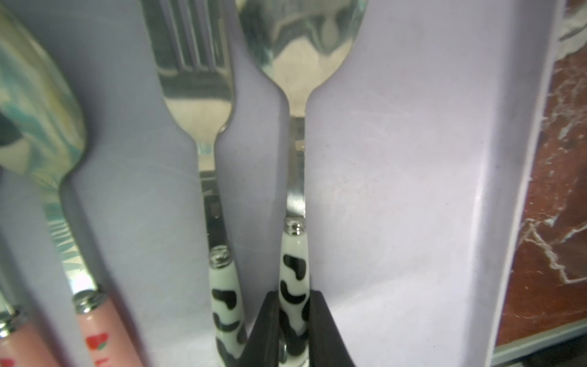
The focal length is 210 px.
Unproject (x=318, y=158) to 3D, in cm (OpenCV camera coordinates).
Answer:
(1.0, -0.9, 8.2)

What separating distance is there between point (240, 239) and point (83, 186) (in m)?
0.06

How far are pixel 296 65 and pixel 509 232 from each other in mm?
116

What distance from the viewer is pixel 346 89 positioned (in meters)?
0.08

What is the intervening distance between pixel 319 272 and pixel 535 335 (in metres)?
0.18

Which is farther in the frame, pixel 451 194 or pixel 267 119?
pixel 451 194

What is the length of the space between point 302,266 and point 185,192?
52 millimetres

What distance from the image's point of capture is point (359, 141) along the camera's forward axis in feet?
0.27

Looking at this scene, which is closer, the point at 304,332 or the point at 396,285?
the point at 304,332

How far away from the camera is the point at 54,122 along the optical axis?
0.198ft

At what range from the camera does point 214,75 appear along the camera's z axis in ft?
0.23

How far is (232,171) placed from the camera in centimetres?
7.9

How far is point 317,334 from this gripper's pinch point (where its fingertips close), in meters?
0.03

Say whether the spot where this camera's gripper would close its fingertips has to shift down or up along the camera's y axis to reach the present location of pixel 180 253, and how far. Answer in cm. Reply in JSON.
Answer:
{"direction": "up", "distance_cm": 2.3}

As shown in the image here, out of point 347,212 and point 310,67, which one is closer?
point 310,67

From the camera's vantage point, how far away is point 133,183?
75 mm

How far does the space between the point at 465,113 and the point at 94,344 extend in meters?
0.17

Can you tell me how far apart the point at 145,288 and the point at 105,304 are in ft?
0.04

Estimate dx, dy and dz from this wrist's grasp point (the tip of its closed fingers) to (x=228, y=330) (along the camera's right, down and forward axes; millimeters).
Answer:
(-27, 6, -11)

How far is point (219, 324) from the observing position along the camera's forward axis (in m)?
0.08

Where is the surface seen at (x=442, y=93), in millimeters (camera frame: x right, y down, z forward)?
(60, -33, 81)

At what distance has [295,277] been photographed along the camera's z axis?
3.12 inches

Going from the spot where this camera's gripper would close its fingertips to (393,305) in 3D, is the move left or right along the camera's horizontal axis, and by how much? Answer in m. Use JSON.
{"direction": "right", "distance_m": 0.054}

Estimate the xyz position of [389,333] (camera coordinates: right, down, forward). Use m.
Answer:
(0.055, 0.081, 0.117)

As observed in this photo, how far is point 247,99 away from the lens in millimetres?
72
